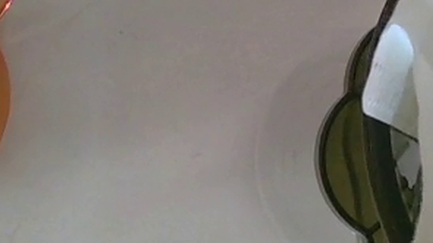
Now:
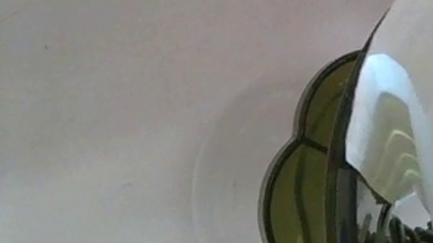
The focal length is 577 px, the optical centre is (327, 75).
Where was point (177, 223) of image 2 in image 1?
[244, 189]
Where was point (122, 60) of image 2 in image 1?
[188, 42]
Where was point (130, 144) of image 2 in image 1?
[199, 118]
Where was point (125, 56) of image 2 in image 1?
[191, 38]
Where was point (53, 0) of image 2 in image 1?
out of view
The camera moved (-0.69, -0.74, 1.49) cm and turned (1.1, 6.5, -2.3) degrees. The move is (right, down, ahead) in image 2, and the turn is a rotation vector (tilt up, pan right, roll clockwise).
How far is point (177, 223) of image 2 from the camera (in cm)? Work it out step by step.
Same point in image 1: (244, 189)
Lens distortion: small
With the camera's turn undone = (244, 189) rotated by (-1.1, -6.5, 2.3) degrees = (170, 199)
Disparity in y = 199 − 223 = -24 px
Pixels from centre = 199 − 75 = 124 px
Depth = (focal length × move down − pixels from centre × move ahead) ÷ disparity = (577 × (-0.74) − 124 × 1.49) ÷ (-24) = (-426.98 − 184.76) ÷ (-24) = -611.74 ÷ (-24) = 25.5 cm
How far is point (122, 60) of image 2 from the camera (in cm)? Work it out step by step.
Same point in image 1: (188, 42)
Lens distortion: small
With the camera's turn undone = (188, 42) rotated by (-1.1, -6.5, 2.3) degrees = (118, 45)
Disparity in y = 45 − 60 = -15 px
Pixels from centre = 45 − 75 = -30 px
Depth = (focal length × move down − pixels from centre × move ahead) ÷ disparity = (577 × (-0.74) − (-30) × 1.49) ÷ (-15) = (-426.98 − (-44.7)) ÷ (-15) = -382.28 ÷ (-15) = 25.5 cm
